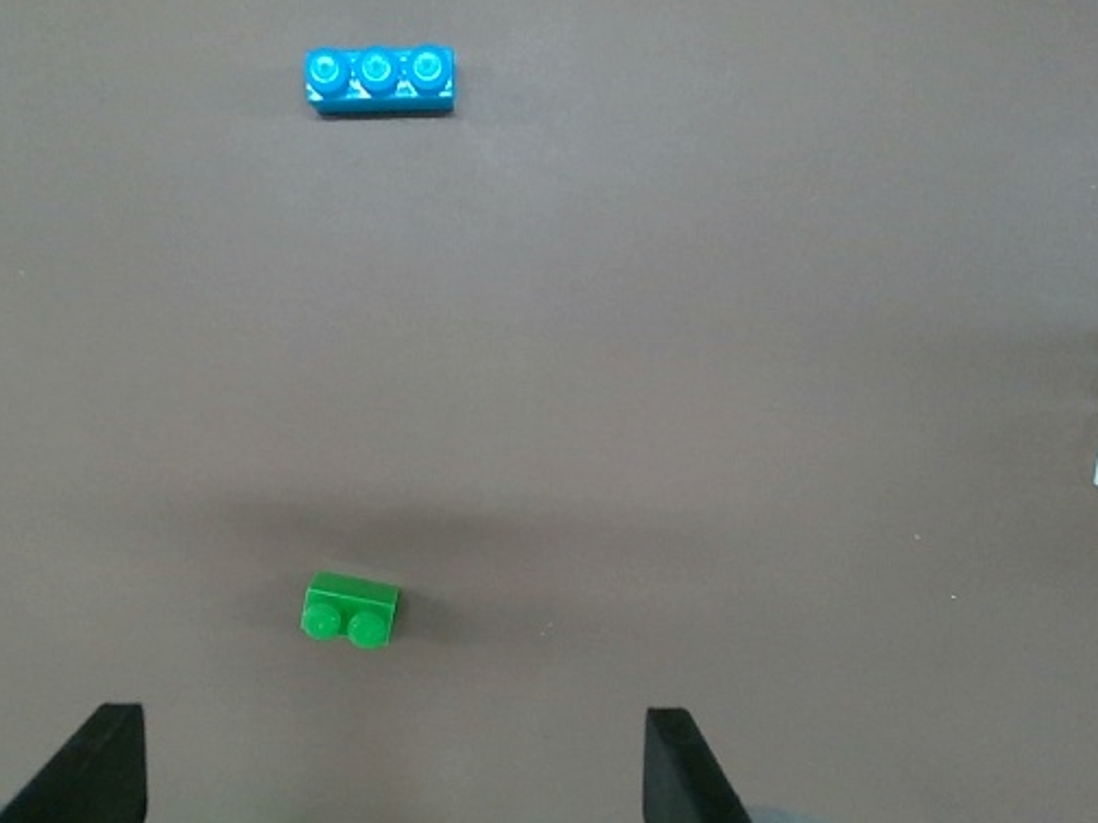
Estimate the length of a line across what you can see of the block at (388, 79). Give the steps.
Real size ~ 9.1 cm
Endpoints: (306, 81), (453, 78)
Size in pixels = sqrt((453 - 306)**2 + (81 - 78)**2) = 147 px
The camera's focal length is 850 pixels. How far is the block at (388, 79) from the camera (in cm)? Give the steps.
Depth = focal length * real size / size in pixels = 850 * 9.1 / 147 = 52.6 cm
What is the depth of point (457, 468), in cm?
61.4
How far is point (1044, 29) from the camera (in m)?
0.57
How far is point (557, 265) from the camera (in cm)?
59.3
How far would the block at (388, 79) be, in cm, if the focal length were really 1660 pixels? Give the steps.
Depth = focal length * real size / size in pixels = 1660 * 9.1 / 147 = 102.8 cm
